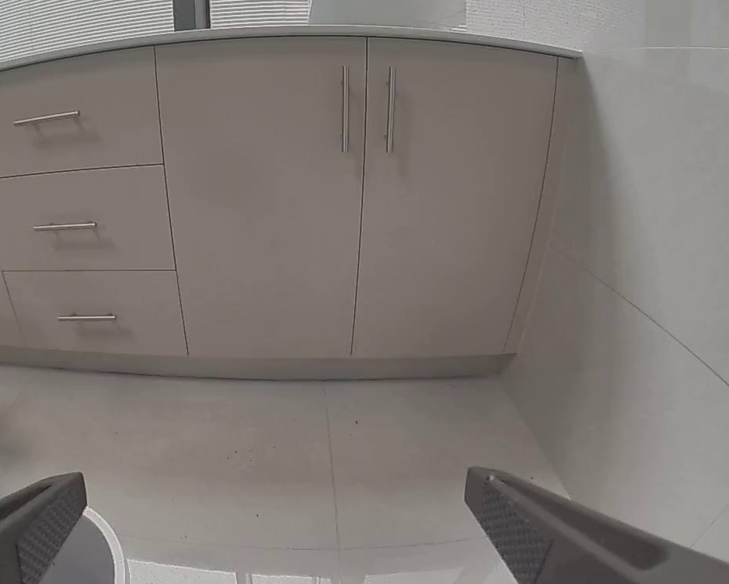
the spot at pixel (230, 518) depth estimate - 640 mm
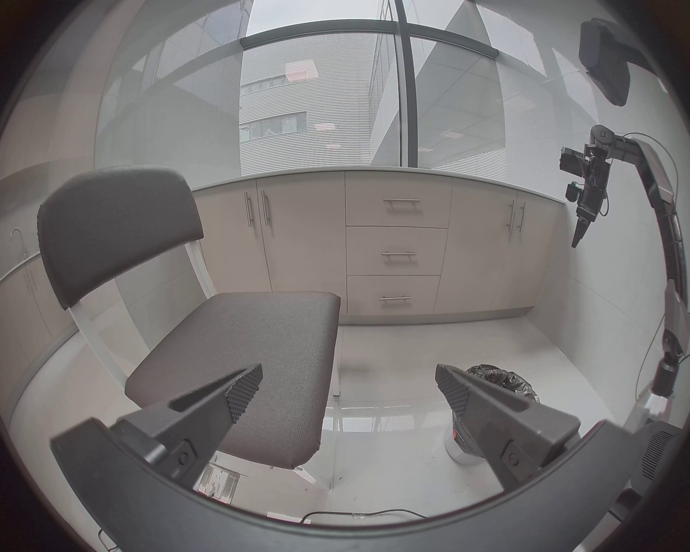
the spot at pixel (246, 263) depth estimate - 840 mm
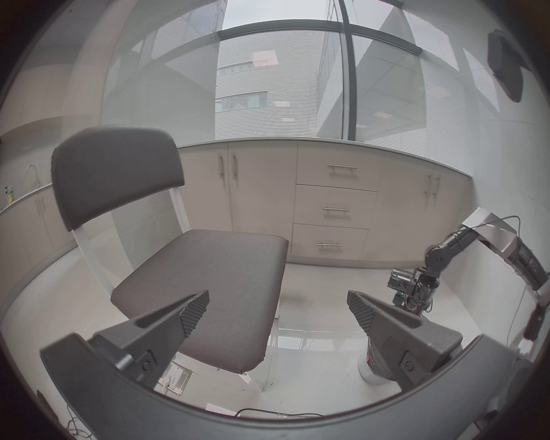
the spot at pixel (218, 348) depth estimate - 157 mm
